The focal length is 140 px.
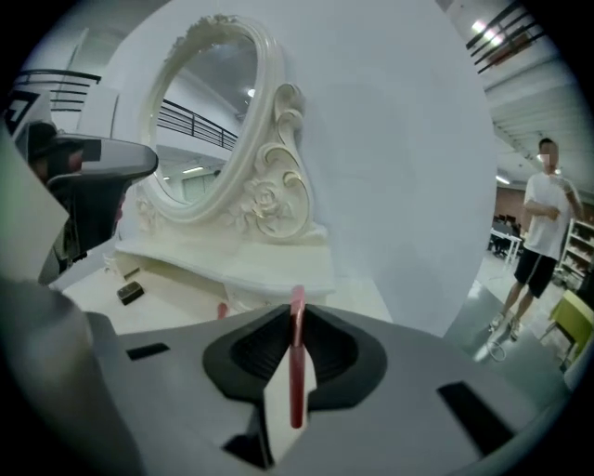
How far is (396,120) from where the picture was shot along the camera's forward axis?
0.19 meters

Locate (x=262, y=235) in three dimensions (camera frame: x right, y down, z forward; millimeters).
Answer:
(-73, -1, 293)

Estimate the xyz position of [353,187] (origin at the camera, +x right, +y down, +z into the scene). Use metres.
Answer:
(0.109, -0.094, 0.249)

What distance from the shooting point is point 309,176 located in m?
0.25

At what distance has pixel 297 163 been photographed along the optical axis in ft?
0.77

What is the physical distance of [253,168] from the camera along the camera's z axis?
0.810ft

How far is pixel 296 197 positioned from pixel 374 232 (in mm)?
175

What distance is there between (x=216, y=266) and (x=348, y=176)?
28.2 centimetres

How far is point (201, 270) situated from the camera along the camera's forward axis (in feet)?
0.64

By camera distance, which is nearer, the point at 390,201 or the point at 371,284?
the point at 390,201

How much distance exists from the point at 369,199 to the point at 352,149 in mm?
102

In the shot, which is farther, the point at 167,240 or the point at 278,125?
the point at 167,240

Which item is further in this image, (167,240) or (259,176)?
(167,240)

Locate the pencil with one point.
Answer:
[296, 363]

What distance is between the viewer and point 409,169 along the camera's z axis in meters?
0.22

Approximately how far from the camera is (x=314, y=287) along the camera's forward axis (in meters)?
0.16

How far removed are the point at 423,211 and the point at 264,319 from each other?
351mm

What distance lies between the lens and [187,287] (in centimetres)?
26.9
